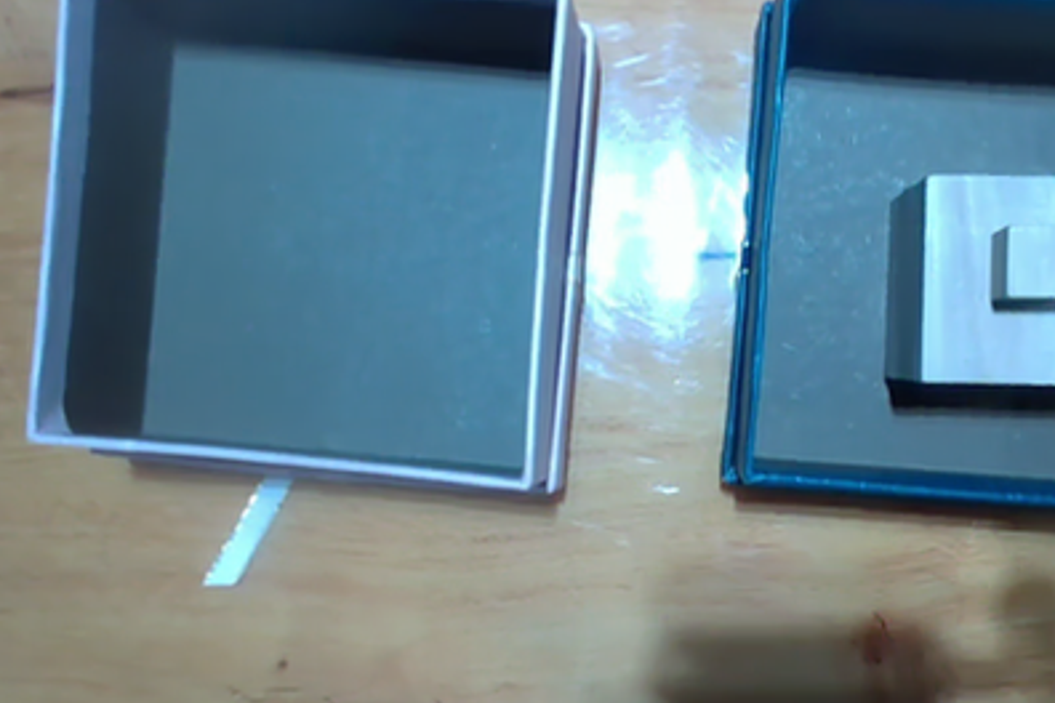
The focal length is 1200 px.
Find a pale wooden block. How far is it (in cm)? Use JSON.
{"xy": [1005, 243], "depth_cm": 34.5}
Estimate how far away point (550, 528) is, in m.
0.430
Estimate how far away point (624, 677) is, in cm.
43.1
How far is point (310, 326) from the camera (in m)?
0.421
